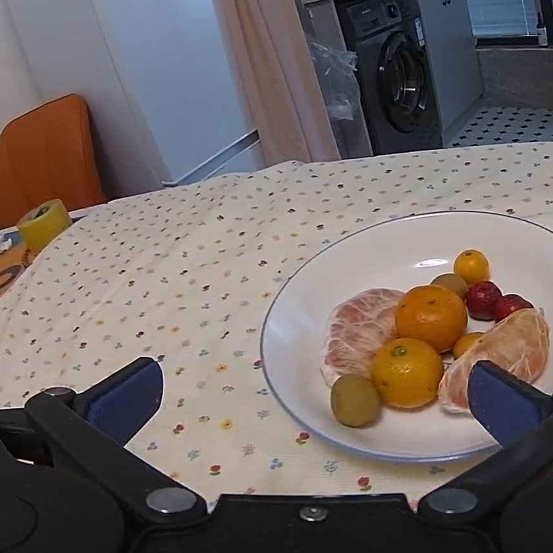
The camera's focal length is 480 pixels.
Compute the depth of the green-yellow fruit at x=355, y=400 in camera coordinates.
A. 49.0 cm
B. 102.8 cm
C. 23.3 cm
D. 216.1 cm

C

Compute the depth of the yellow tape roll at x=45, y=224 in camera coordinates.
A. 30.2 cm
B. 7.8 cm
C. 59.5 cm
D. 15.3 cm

C

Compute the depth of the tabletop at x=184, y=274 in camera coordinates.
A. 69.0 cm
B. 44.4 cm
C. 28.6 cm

B

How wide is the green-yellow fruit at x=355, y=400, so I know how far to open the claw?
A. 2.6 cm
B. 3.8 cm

A

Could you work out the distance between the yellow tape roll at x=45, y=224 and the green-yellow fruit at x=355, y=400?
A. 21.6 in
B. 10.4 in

A

